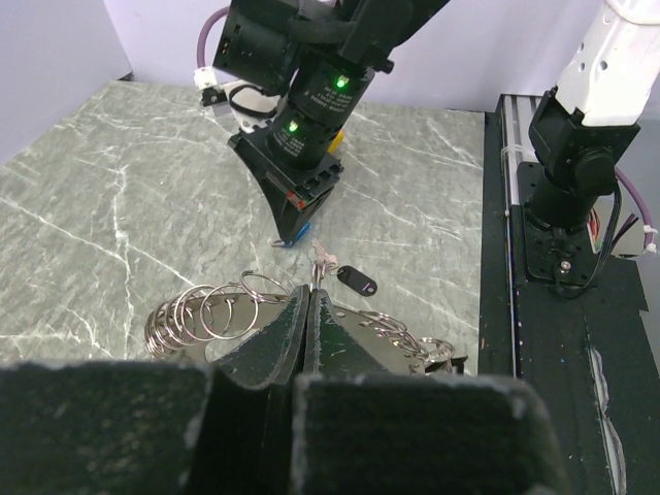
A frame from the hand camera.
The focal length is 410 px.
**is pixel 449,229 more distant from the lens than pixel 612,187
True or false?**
True.

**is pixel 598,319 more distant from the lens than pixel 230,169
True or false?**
False.

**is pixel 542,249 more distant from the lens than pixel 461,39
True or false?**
False.

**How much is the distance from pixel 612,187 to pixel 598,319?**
12.9 cm or so.

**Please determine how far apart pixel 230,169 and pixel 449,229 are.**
Roughly 31.4 cm.

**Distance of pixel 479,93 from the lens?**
About 68.1 cm from the camera.

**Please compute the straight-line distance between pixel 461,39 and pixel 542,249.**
Roughly 37.7 cm in a straight line.

